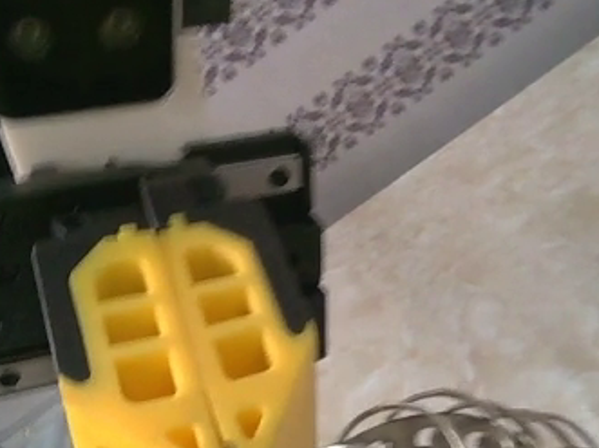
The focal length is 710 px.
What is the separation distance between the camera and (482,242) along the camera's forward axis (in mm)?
557

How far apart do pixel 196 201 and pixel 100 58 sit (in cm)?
3.8

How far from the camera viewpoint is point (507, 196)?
588mm

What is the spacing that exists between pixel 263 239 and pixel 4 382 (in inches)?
3.47

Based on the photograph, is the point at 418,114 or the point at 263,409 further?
the point at 418,114

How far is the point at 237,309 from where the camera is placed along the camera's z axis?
14.7 cm

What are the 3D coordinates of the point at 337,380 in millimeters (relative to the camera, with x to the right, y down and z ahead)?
(28, 117, 528)

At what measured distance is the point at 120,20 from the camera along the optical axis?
144 millimetres

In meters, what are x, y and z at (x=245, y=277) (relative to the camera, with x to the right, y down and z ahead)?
(-0.011, 0.011, 0.148)

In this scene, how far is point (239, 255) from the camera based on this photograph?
0.152 m

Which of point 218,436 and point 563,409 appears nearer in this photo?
point 218,436

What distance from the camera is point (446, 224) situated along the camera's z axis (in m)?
0.608

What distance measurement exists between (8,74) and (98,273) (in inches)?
1.74

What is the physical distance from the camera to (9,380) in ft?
0.619

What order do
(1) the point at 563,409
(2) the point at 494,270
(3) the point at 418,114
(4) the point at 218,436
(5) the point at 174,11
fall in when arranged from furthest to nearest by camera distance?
(3) the point at 418,114 > (2) the point at 494,270 > (1) the point at 563,409 > (5) the point at 174,11 > (4) the point at 218,436

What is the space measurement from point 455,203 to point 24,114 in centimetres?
51.2

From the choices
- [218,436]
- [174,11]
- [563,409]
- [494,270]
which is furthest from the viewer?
[494,270]

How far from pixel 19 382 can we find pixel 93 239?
6.3cm

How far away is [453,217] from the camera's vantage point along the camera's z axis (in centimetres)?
60.8

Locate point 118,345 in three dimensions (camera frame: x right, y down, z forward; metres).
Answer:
(-0.035, 0.023, 0.133)

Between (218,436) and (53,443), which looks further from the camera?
(53,443)

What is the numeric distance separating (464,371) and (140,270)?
355mm

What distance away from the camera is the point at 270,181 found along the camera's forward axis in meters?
0.196
